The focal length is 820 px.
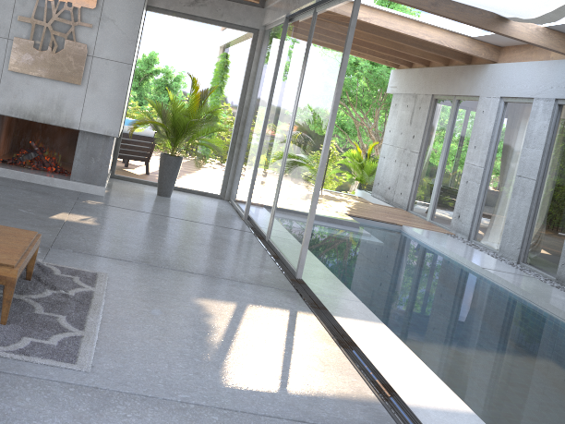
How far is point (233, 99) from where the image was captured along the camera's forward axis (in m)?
12.5

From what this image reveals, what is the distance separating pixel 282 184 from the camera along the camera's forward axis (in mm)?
9292

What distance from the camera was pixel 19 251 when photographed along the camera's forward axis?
16.0ft

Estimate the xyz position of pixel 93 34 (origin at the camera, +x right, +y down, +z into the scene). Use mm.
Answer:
(-2356, -2213, 9973)

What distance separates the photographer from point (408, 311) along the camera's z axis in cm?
773

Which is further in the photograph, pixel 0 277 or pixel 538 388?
pixel 538 388

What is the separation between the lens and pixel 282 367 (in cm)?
500

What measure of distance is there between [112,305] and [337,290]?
8.99ft

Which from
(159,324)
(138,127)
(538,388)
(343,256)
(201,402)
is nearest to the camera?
(201,402)

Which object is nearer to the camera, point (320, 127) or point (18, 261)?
point (18, 261)

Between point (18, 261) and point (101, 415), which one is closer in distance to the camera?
point (101, 415)

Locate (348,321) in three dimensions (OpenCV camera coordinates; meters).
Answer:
(0.51, 0.85, 6.54)

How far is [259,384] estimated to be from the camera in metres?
4.60

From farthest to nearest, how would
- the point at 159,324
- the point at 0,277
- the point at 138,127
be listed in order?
1. the point at 138,127
2. the point at 159,324
3. the point at 0,277

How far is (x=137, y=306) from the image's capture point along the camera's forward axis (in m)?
5.59

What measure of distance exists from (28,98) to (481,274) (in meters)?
6.31

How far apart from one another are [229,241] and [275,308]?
265 cm

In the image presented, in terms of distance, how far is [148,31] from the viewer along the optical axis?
12.2 m

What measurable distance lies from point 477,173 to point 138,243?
8.10 m

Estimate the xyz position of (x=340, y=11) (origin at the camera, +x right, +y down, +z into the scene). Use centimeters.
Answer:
(57, -197, 802)

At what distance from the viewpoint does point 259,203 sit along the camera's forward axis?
1048 centimetres

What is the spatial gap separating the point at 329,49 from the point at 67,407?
536 cm

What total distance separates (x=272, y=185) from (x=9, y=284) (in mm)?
5564
